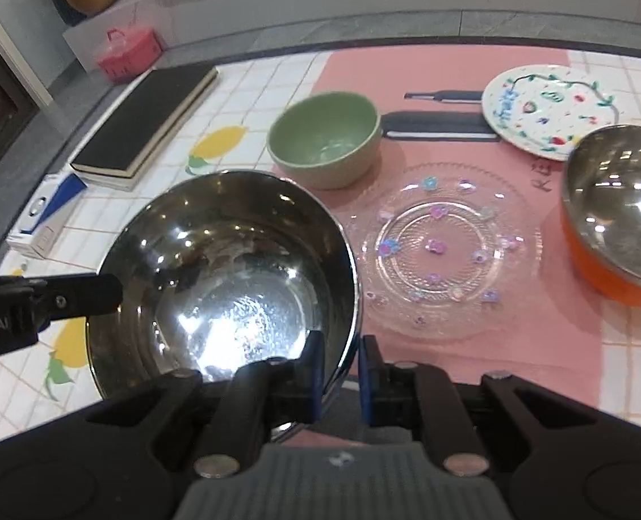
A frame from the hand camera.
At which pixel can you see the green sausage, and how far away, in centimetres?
Not in frame.
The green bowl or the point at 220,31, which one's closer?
The green bowl.
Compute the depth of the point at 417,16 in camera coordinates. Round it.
126 cm.
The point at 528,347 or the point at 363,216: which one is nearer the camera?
The point at 528,347.
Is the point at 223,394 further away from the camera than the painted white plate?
No.
